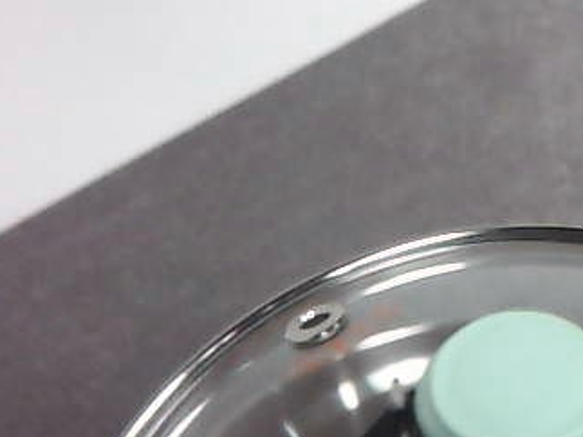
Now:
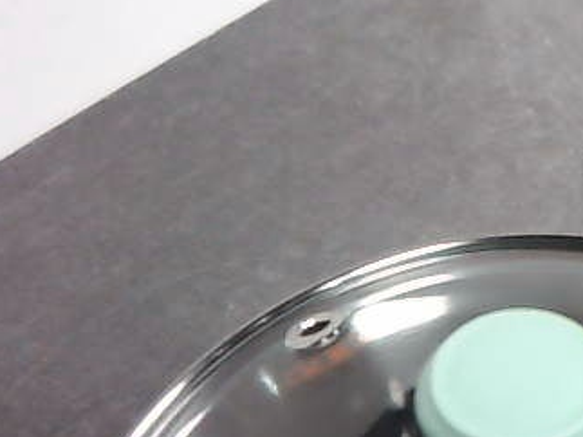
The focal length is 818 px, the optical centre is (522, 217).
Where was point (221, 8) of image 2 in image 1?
[294, 53]
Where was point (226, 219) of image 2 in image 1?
[283, 251]
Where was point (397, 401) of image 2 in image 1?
moved
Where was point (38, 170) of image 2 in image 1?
[123, 195]
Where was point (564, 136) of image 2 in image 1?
out of view
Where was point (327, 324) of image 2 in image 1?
moved
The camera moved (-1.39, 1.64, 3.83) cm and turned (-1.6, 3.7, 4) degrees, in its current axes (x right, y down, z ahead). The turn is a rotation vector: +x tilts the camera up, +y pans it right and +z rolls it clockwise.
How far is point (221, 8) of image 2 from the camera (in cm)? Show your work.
In image 1: (294, 53)
Lens distortion: small
With the camera's turn undone = (294, 53) rotated by (1.6, -3.7, -4) degrees = (222, 44)
Parallax in y = 44 - 8 = 36 px
Pixels from centre = 44 - 217 = -173 px
Depth = (focal length * move down - pixels from centre * move ahead) / parallax = (818 * 1.64 - (-173) * 3.83) / 36 = (1341.52 - (-662.59)) / 36 = 2004.11 / 36 = 55.7 cm
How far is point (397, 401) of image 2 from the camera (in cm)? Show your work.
In image 1: it moved, so can't triangulate
Depth by eye ≈ 16.7 cm
